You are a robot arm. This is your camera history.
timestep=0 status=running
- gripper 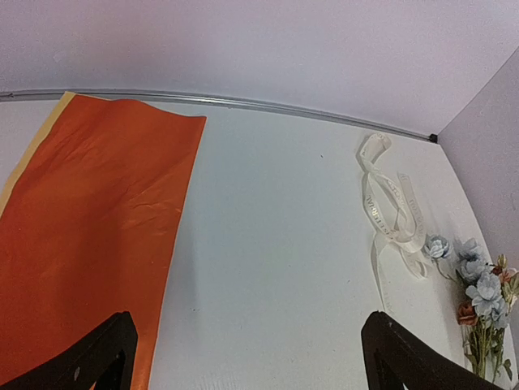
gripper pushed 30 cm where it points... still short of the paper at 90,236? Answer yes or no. No.
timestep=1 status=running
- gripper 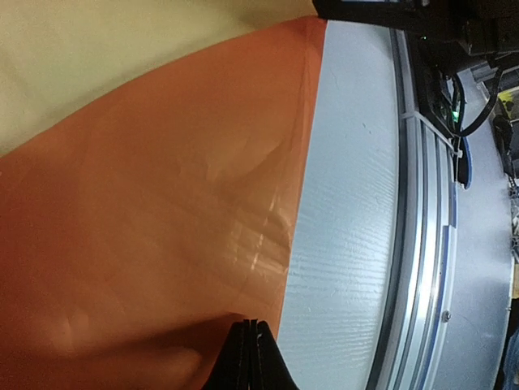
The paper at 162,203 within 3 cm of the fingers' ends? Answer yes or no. No.
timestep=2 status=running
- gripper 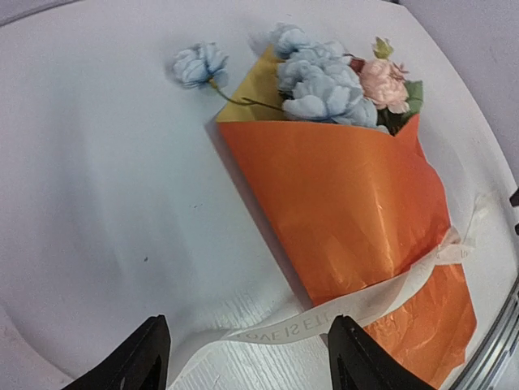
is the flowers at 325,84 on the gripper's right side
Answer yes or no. Yes.
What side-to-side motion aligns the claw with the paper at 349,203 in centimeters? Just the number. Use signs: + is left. -7.6
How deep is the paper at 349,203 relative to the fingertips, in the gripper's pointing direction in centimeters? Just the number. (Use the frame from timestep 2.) 12.3
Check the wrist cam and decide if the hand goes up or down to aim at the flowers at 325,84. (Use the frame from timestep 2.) up
